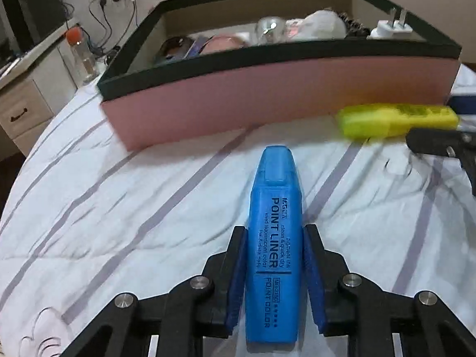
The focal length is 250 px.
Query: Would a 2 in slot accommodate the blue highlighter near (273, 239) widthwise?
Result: Yes
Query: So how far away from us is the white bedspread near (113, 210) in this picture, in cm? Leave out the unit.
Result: 13.3
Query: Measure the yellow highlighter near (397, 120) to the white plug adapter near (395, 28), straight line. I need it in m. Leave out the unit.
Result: 0.079
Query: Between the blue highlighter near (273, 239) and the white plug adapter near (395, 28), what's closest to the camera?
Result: blue highlighter
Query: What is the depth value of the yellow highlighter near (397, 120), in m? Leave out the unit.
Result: 0.154
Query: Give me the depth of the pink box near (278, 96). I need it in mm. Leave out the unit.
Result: 162
